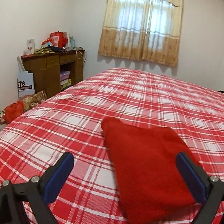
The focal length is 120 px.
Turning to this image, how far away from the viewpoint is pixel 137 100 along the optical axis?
58.3 centimetres

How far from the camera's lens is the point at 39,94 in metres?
1.468

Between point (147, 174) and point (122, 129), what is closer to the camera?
point (147, 174)

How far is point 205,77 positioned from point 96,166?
247.7cm

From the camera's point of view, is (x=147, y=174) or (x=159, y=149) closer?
(x=147, y=174)

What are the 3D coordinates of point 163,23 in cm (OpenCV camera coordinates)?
(84.6, -158.3, 159.8)

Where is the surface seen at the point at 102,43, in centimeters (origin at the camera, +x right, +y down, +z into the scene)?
(-21.0, -128.1, 205.6)

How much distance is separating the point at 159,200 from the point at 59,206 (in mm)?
175

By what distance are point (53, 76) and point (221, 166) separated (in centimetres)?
192.5

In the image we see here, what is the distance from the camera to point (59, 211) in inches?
5.76

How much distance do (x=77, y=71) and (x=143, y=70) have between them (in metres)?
1.235

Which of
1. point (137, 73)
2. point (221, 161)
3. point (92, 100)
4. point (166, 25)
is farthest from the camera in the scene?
point (166, 25)

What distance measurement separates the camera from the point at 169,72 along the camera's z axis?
2002 millimetres

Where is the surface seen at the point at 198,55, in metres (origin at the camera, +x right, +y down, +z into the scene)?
(1.530, -1.068, 1.657)

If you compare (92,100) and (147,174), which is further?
(92,100)

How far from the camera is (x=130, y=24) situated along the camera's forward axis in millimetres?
1770

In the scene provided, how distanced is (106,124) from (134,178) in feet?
0.575

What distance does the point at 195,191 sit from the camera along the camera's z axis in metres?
0.058

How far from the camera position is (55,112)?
41.8 centimetres

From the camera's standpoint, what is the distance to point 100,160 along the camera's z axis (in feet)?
0.854

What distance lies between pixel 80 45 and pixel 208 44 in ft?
8.244

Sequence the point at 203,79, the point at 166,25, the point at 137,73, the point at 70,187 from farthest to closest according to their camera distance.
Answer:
the point at 203,79, the point at 166,25, the point at 137,73, the point at 70,187

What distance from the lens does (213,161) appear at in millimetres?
247
